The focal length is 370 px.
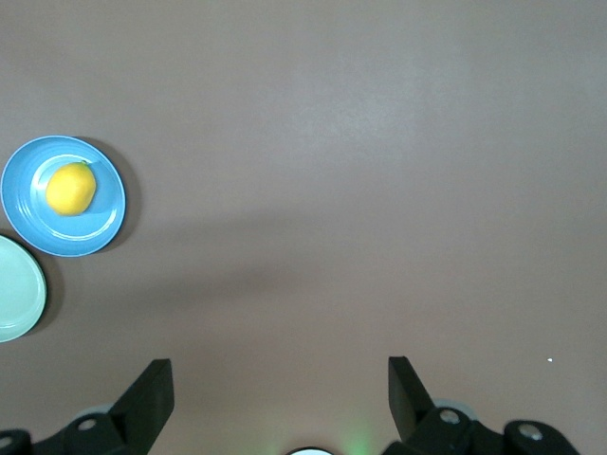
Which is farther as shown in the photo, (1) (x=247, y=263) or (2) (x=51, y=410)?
(2) (x=51, y=410)

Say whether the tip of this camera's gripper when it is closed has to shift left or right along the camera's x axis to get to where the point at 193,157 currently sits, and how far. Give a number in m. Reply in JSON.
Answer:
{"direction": "left", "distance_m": 0.174}

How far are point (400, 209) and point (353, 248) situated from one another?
4.13 inches

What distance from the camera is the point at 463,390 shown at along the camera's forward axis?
0.697 meters

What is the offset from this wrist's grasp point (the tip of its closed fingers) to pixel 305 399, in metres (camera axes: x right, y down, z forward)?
(0.011, 0.265, 0.531)

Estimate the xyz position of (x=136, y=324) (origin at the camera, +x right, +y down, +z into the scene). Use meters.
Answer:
(-0.307, 0.173, 0.661)

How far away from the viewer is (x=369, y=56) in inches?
22.90

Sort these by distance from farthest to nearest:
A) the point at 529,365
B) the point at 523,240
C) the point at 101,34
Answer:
1. the point at 529,365
2. the point at 523,240
3. the point at 101,34

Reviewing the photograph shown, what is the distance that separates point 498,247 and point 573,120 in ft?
0.792

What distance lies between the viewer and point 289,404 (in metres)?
0.696

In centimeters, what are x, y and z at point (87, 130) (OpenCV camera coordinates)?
(-35.6, -16.2, 59.5)

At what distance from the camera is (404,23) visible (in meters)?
0.573

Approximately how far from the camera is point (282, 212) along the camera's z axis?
626 millimetres

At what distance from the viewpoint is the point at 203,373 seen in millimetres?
681

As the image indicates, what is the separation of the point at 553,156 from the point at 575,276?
0.223m

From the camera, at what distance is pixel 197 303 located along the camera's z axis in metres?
0.655

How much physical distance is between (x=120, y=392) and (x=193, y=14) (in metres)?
0.676

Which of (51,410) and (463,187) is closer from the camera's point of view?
(463,187)

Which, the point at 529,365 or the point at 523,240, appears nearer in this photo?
the point at 523,240

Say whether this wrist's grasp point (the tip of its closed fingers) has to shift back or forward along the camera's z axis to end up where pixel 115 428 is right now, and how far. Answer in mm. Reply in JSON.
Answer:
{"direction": "back", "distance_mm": 61}

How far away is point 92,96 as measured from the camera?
0.586 m

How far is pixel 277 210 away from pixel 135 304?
308 mm

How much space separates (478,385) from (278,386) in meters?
0.382

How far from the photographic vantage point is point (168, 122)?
59.5 cm

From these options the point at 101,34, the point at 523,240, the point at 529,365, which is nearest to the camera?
the point at 101,34

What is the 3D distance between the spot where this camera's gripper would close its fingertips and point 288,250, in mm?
476

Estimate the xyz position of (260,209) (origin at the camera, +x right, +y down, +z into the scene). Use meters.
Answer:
(-0.077, -0.032, 0.625)
